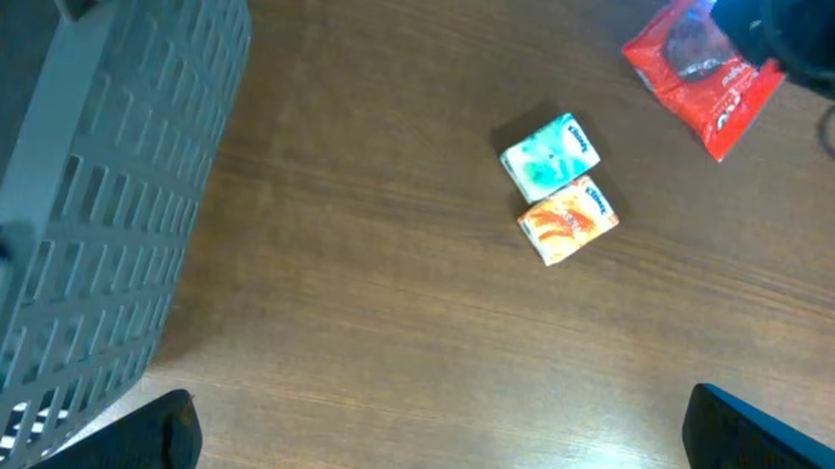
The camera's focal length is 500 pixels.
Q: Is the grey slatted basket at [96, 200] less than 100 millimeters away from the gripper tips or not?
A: No.
